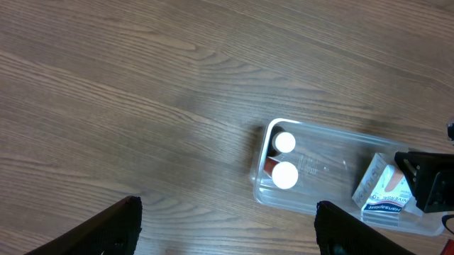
The white round cap at [284, 173] width?
(A) 3.4 centimetres
(B) 1.8 centimetres
(C) 6.4 centimetres
(A)
How far are the white round cap at [284, 173] and the container at [331, 154] from each other?
(A) 5.1 centimetres
(B) 10.2 centimetres
(C) 20.4 centimetres
(C)
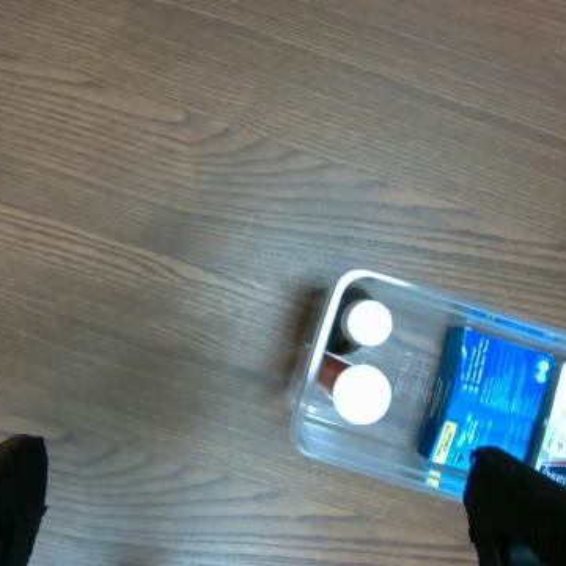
The blue box width?
(A) 15.8 centimetres
(B) 4.6 centimetres
(C) 8.5 centimetres
(D) 2.5 centimetres
(C)
